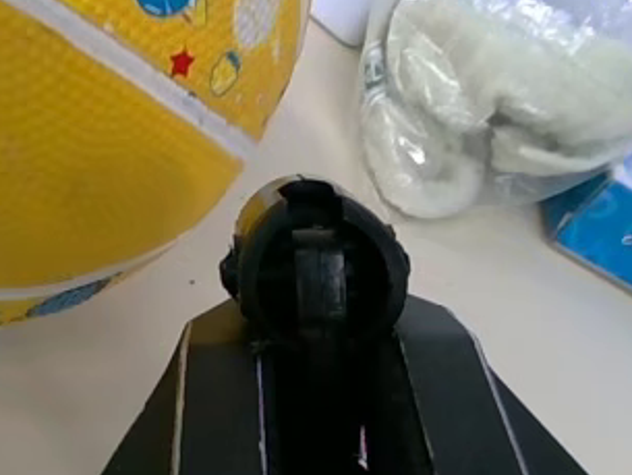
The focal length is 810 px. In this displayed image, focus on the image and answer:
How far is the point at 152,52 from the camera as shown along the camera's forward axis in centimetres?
12.0

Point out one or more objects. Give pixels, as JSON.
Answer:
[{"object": "needle", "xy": [318, 274]}]

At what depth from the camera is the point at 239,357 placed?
3.11 inches

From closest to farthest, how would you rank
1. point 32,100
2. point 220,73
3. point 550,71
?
point 32,100
point 220,73
point 550,71

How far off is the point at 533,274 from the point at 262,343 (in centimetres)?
33.2

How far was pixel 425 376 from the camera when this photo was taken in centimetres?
7.6

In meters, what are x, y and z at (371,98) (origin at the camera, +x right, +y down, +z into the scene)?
(0.024, -0.062, 0.371)

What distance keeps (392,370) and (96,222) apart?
71mm

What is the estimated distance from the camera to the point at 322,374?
81mm

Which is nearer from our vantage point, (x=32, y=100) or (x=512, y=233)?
(x=32, y=100)

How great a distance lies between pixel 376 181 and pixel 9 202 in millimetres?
262

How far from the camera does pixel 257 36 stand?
14.2 cm

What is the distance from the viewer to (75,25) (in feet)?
0.354

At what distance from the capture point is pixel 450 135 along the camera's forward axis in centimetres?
36.7

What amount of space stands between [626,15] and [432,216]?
115 millimetres

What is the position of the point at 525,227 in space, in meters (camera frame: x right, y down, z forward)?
(0.103, -0.005, 0.418)

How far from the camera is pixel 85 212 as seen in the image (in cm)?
12.9

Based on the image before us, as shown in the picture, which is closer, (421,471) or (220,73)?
(421,471)
